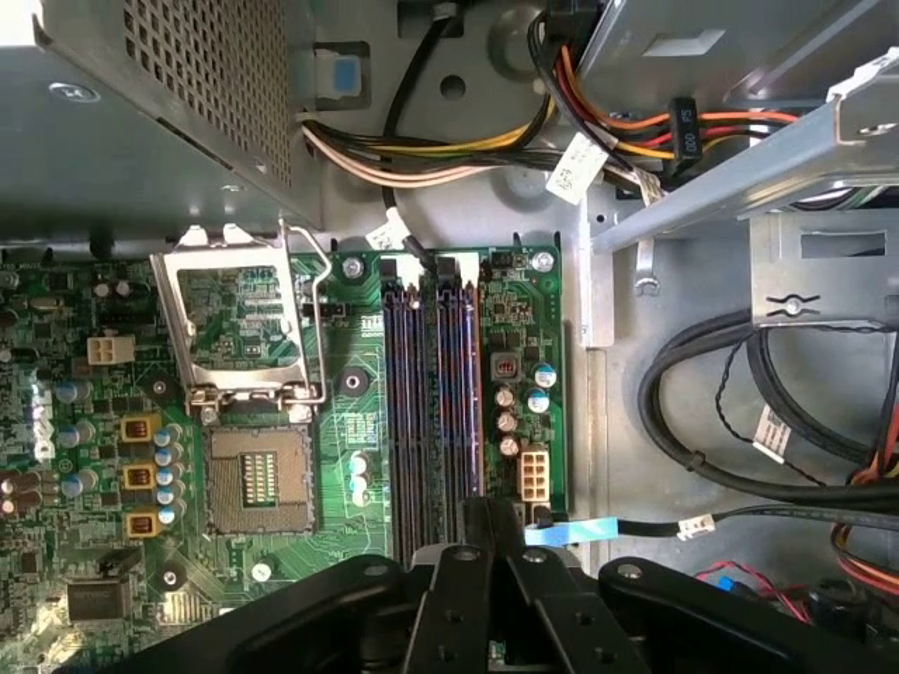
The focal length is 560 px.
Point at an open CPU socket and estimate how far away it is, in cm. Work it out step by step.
Position in the image: (260, 476)
Endpoints: (259, 429), (261, 534)
Apparent size = sqrt((261 - 259)^2 + (534 - 429)^2) = 105 px
Actual size ≈ 4.1 cm
Depth = focal length * actual size / apparent size = 560 * 4.1 / 105 = 21.9 cm
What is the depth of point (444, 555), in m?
0.116
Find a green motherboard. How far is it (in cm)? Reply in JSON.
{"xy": [360, 541], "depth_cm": 21.7}
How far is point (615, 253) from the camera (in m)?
0.223
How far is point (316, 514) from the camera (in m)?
0.215
